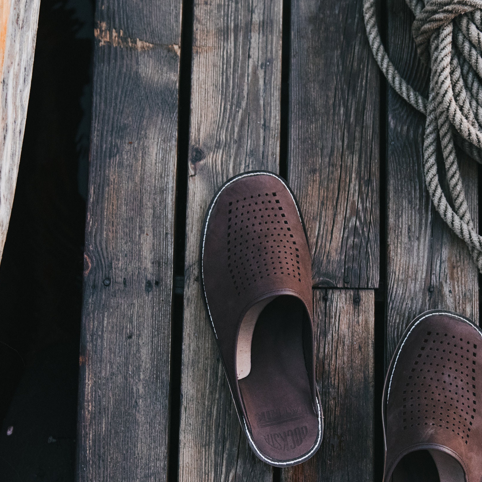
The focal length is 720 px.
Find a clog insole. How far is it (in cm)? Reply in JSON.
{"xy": [279, 383], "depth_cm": 68.7}
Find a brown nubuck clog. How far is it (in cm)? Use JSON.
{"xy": [430, 458], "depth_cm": 68.3}
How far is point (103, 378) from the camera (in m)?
0.672
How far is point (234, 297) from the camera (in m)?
0.659
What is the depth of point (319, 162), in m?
0.700
